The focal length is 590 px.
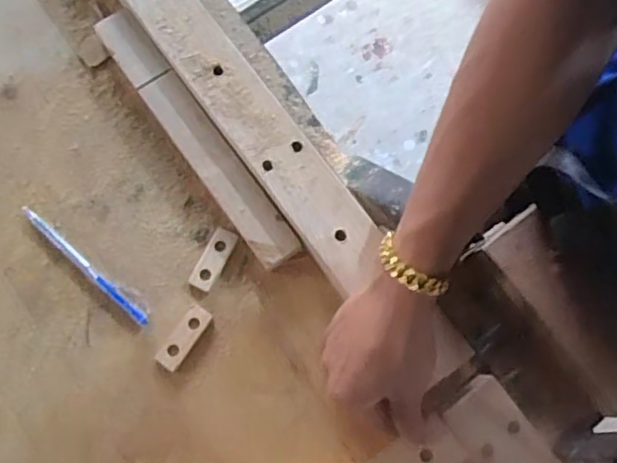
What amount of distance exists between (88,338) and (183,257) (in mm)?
94

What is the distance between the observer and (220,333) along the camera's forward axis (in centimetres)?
46.9

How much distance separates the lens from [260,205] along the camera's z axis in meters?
0.467

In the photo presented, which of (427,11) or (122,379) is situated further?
(427,11)

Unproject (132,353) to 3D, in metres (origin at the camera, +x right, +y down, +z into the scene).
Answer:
(-0.136, 0.095, 0.464)

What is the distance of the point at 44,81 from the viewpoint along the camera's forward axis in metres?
0.519

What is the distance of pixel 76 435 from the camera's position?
1.475 feet

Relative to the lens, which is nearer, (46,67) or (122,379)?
(122,379)

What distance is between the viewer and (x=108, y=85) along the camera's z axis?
514 mm

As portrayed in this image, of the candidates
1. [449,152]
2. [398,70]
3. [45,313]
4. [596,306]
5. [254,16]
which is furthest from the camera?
[398,70]

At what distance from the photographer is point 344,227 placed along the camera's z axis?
45.6 centimetres

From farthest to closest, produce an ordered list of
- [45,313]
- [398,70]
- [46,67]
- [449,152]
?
[398,70]
[46,67]
[45,313]
[449,152]

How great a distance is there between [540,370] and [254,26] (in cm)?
42.6

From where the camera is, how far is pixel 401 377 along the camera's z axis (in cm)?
37.5

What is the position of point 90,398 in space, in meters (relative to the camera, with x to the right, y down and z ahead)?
(-0.164, 0.127, 0.454)

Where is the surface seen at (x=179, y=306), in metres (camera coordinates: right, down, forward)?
(-0.102, 0.059, 0.472)

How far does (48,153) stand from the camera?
0.504 metres

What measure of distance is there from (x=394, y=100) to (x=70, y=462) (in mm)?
1049

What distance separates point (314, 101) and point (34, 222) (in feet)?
2.976

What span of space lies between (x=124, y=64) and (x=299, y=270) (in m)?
0.224

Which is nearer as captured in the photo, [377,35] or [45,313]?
[45,313]

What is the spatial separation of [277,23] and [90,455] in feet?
1.432

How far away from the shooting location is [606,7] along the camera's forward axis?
293mm
